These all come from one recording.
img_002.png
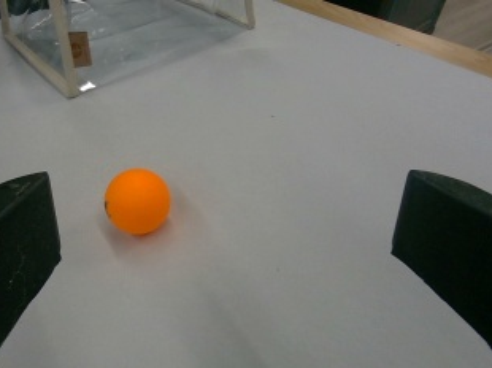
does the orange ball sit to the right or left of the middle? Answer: left
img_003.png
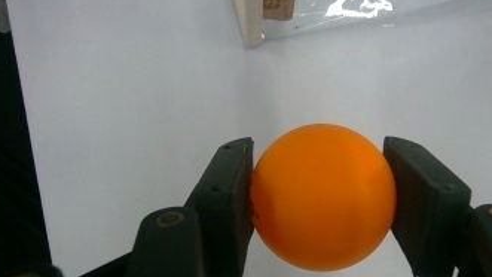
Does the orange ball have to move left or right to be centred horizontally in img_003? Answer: left
